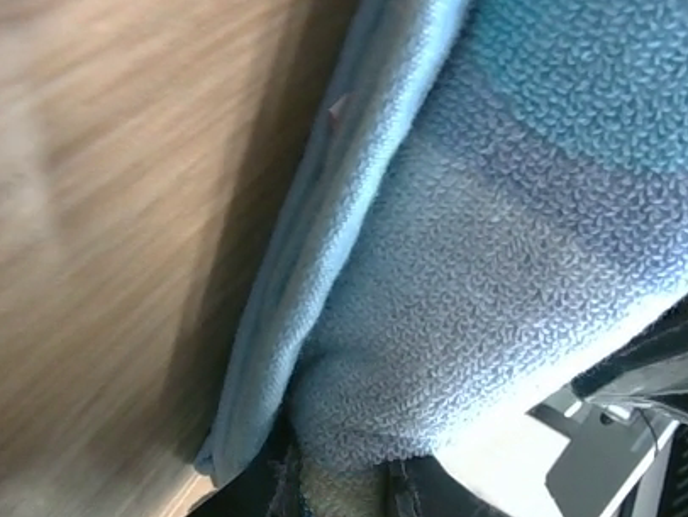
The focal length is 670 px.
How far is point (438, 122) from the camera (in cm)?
8.6
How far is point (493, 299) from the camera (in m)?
0.096
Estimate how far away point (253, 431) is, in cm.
11.4
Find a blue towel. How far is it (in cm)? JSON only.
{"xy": [583, 107], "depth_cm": 7.9}
